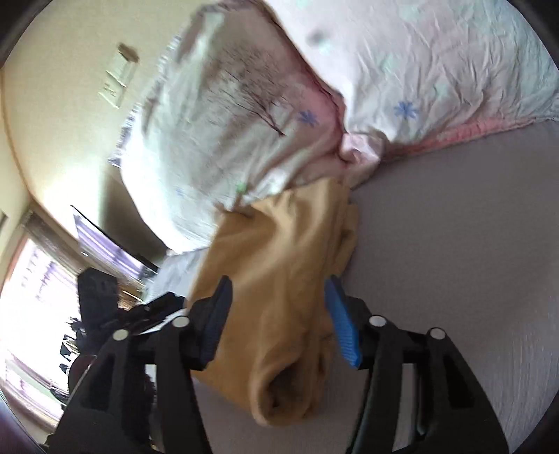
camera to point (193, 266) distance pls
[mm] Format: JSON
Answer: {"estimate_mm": 445}
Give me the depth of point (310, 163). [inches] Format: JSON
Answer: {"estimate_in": 10.2}
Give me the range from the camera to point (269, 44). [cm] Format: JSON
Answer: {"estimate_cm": 18.3}
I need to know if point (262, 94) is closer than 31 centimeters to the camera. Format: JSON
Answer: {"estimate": true}
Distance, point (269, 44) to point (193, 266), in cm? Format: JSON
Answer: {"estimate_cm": 43.5}
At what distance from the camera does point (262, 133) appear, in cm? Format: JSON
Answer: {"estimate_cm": 24.6}
